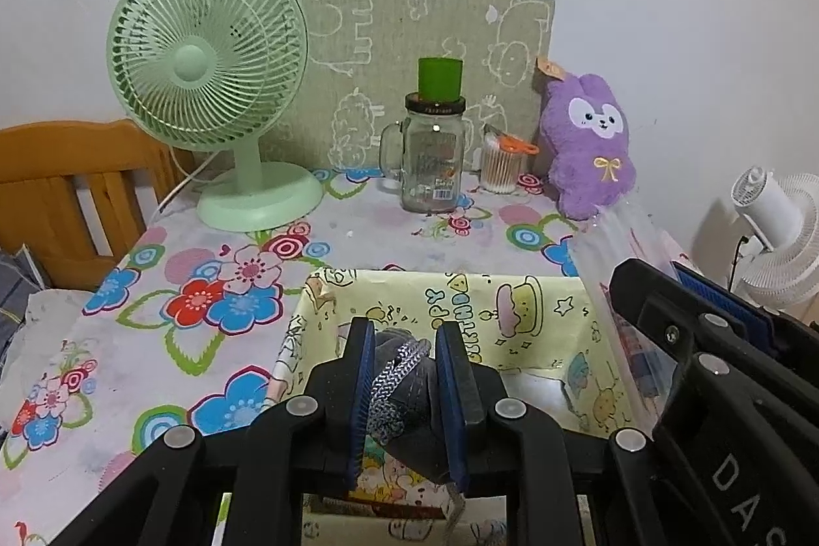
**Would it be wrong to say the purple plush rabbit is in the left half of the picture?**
yes

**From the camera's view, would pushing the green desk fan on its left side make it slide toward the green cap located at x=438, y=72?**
yes

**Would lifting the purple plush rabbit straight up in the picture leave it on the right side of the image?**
yes

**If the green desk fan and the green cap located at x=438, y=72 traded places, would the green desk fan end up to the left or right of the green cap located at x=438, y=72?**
right

